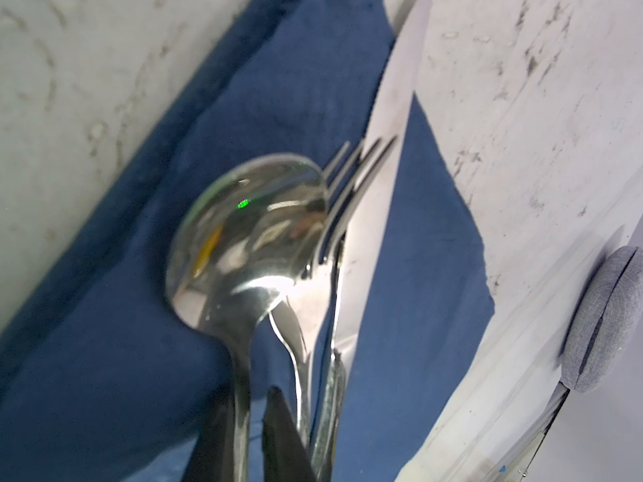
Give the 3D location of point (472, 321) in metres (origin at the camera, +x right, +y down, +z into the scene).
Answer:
(0.068, 0.035, 0.188)

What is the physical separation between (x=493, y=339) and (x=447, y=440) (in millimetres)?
80

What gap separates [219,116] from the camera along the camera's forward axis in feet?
0.190

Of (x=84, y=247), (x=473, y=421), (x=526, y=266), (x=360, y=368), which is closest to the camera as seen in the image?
(x=84, y=247)

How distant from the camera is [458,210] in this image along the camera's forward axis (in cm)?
13.3

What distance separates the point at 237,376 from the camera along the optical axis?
0.293ft

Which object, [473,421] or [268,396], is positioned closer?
[268,396]

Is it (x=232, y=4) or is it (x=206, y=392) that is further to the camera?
(x=206, y=392)

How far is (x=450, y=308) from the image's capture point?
162 mm

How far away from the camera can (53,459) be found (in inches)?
2.49

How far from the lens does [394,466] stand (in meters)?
0.195

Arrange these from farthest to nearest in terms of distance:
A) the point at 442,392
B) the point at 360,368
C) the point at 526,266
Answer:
the point at 526,266, the point at 442,392, the point at 360,368

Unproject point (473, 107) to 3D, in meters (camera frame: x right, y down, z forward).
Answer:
(0.047, -0.041, 0.122)

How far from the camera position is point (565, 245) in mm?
268

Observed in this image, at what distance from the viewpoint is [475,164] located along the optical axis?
139 millimetres

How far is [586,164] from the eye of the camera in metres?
0.224

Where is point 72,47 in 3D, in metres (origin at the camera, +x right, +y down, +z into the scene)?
(-0.036, -0.026, 0.043)

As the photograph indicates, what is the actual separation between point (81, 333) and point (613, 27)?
0.734ft

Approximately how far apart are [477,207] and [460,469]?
27.1 cm

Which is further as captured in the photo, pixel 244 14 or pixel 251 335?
pixel 251 335

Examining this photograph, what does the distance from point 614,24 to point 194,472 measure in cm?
22.0

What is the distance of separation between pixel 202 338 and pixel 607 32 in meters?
0.200

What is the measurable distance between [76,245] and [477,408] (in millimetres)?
302
